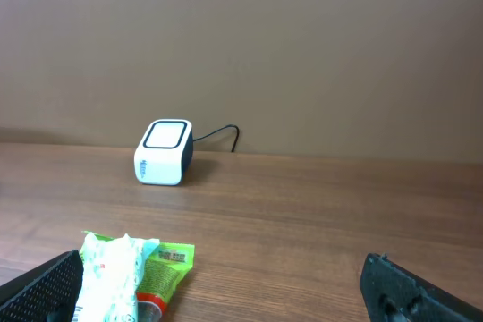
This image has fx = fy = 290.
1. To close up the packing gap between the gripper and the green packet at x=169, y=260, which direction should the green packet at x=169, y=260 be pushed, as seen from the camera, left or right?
right
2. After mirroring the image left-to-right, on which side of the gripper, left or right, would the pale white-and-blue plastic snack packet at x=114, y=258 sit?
right
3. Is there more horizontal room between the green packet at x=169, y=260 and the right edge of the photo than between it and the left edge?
yes
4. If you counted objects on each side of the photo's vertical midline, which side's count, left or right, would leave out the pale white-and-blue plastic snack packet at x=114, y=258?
right
